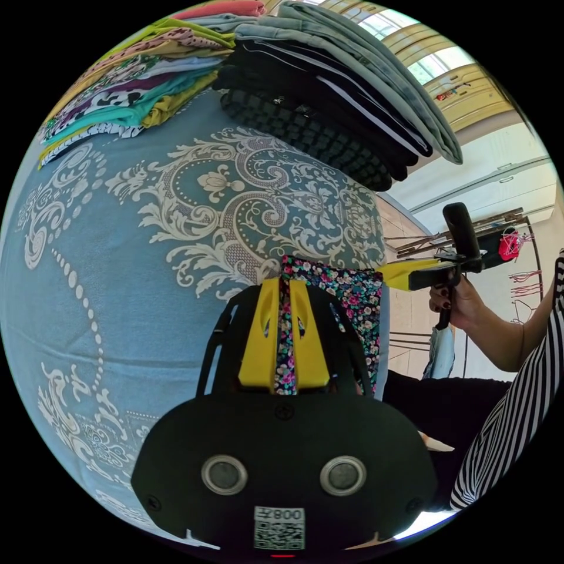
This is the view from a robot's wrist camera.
Seen from the camera, the spot at column 181, row 240 lies at a depth of 183 millimeters.
The distance from the camera to the spot at column 149, row 278 is 162 millimeters.
The camera is separated from the spot at column 145, row 340 by 152 millimeters.
